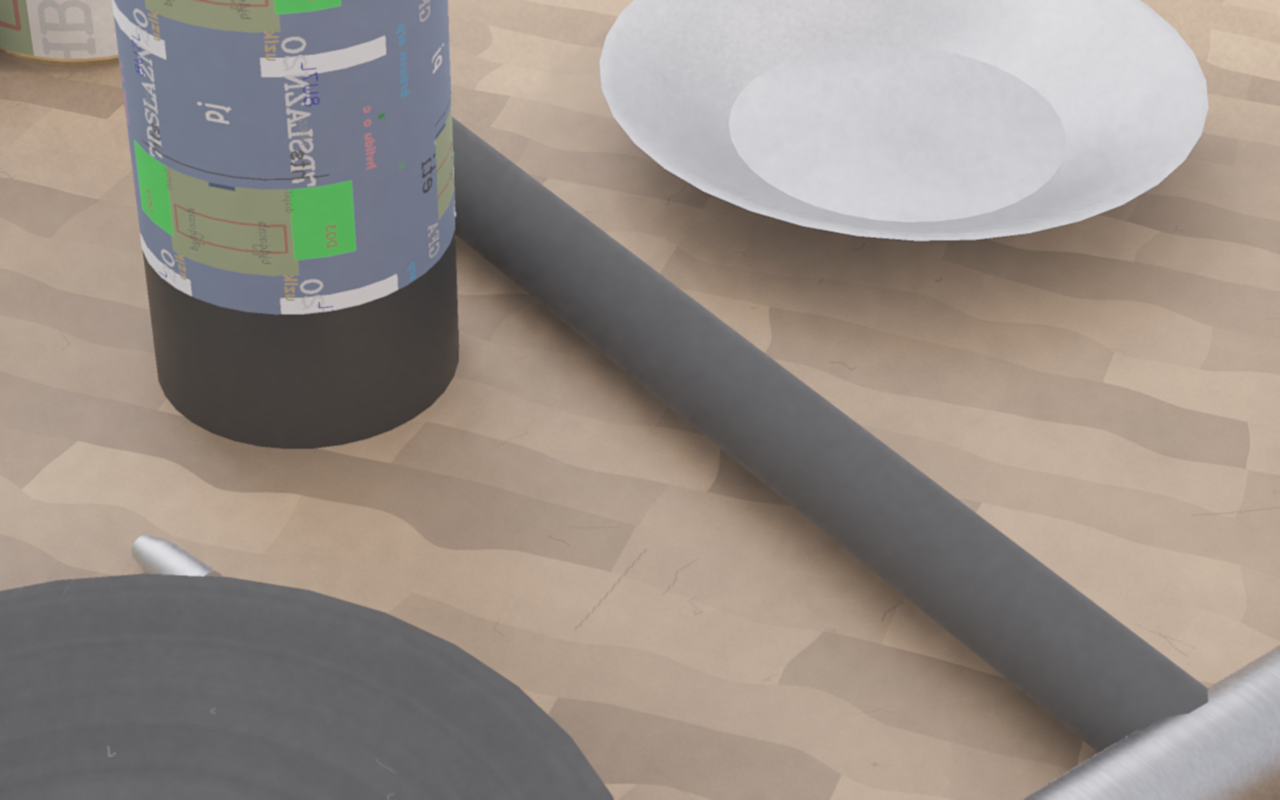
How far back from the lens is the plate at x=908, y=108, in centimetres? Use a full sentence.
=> The image puts the plate at x=908, y=108 at a depth of 75.6 centimeters.
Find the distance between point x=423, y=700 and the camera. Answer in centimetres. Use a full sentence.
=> From where the picture was taken, point x=423, y=700 is about 54.2 centimeters away.
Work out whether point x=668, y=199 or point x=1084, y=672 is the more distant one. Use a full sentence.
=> Of point x=668, y=199 and point x=1084, y=672, the more remote from the camera is point x=668, y=199.
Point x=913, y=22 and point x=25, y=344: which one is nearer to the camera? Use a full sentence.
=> Of point x=913, y=22 and point x=25, y=344, the camera is closer to point x=25, y=344.
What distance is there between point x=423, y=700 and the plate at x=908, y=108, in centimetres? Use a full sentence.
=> The direct distance between point x=423, y=700 and the plate at x=908, y=108 works out to 28.6 centimeters.
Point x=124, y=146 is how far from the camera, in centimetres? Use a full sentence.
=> From the viewpoint of this photo, point x=124, y=146 is 74.1 centimeters away.
